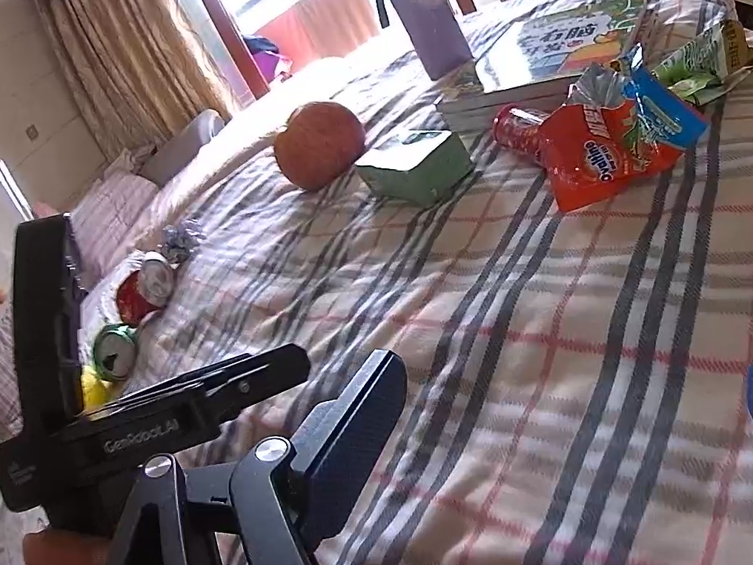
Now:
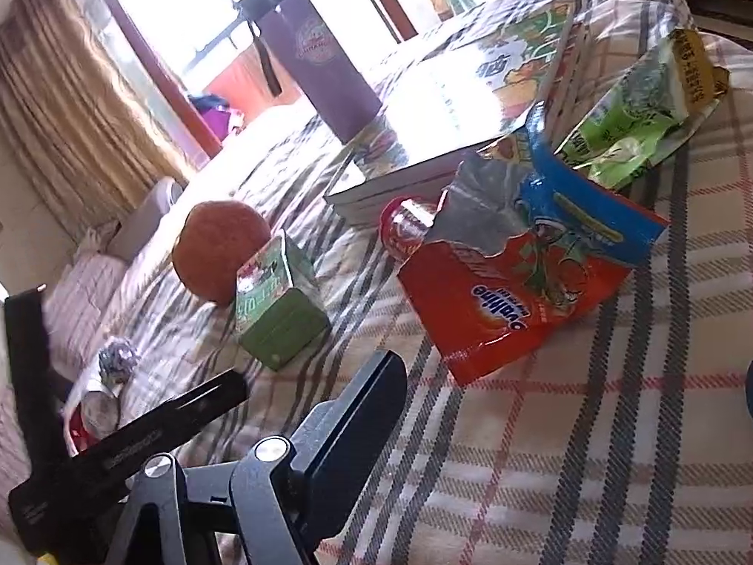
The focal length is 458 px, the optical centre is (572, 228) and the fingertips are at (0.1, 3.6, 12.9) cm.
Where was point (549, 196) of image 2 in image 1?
[639, 97]
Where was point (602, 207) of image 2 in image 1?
[672, 107]
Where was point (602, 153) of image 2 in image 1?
[669, 89]
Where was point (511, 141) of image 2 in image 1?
[618, 62]
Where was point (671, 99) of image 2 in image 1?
[718, 64]
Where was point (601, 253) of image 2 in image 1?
[665, 140]
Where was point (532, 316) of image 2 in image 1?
[618, 170]
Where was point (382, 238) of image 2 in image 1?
[494, 132]
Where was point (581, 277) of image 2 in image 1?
[651, 154]
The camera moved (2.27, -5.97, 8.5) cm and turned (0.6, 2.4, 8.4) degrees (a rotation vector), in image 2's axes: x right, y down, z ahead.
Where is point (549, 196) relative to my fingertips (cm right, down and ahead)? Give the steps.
In image 1: (639, 97)
Lens distortion: too large to triangulate
Estimated depth ≈ 14.4 cm
Right of the camera = (x - centre x) * depth / focal length = (549 - 572) * 14.4 / 458 = -0.7 cm
Down from the camera = (y - centre y) * depth / focal length = (196 - 228) * 14.4 / 458 = -1.0 cm
Offset = (right, down, depth) - fingertips = (-0.7, -1.0, 14.4) - (0.1, 3.6, 12.9) = (-0.8, -4.6, 1.5) cm
Would the fingertips close on that exact spot? no
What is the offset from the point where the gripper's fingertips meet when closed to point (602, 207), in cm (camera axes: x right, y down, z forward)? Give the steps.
In image 1: (672, 107)
Lens distortion: too large to triangulate
Estimated depth ≈ 14.6 cm
Right of the camera = (x - centre x) * depth / focal length = (602 - 572) * 14.6 / 458 = 1.0 cm
Down from the camera = (y - centre y) * depth / focal length = (207 - 228) * 14.6 / 458 = -0.7 cm
Offset = (right, down, depth) - fingertips = (1.0, -0.7, 14.6) - (0.1, 3.6, 12.9) = (0.9, -4.3, 1.7) cm
Would the fingertips close on that exact spot? no
